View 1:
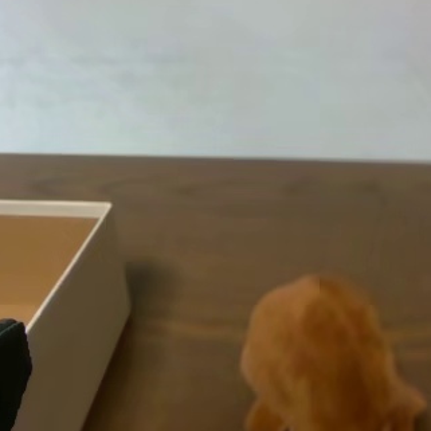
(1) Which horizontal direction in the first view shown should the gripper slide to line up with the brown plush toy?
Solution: Right
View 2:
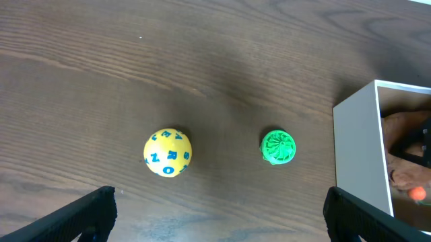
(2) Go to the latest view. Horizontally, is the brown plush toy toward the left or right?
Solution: Right
